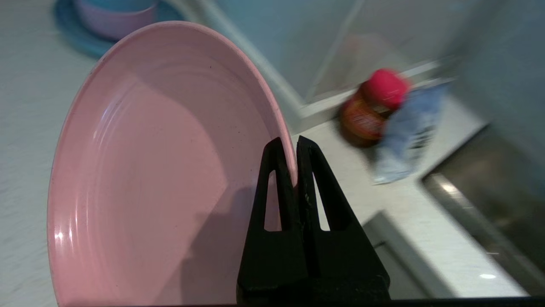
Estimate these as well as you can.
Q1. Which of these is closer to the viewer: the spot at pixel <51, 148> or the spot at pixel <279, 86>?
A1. Closer: the spot at pixel <51, 148>

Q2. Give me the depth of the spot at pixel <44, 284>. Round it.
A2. It's about 26 centimeters away.

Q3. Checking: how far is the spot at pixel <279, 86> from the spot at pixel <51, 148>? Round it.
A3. Roughly 32 centimeters.

